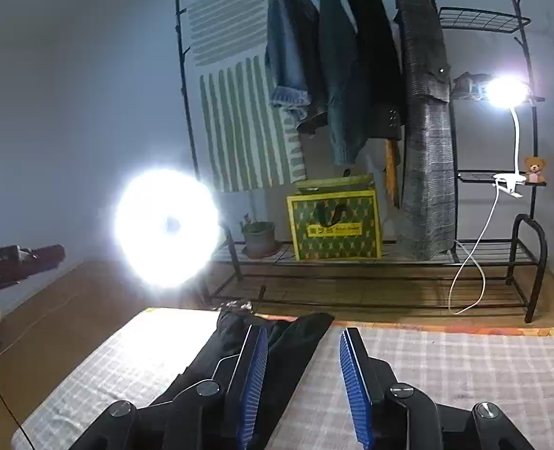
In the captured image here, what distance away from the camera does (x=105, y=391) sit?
522 millimetres

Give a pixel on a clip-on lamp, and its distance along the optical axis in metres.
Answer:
(506, 91), 0.588 metres

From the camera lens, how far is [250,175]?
1208 millimetres

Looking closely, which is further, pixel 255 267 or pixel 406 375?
pixel 255 267

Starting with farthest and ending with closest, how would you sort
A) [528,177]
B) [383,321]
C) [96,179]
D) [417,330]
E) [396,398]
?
[96,179]
[383,321]
[528,177]
[417,330]
[396,398]

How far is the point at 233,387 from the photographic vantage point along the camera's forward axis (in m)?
0.08

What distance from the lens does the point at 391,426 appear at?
0.06m

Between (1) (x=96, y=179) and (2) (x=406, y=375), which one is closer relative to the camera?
(2) (x=406, y=375)

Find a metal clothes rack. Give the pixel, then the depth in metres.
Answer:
(479,253), 1.042 metres

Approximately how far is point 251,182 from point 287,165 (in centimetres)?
16.8

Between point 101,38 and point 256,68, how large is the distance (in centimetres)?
180.8

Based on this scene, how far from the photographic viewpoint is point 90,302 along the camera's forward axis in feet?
5.91

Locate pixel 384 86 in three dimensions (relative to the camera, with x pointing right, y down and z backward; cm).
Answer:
(29.8, -40.5, -74.9)

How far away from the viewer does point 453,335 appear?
511 mm

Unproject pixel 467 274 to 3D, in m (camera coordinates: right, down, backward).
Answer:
(0.941, 0.226, -1.237)

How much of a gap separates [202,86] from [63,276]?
248.3cm

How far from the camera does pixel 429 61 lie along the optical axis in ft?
2.18

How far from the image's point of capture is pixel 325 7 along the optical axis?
76.2 cm

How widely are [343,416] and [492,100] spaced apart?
894 mm
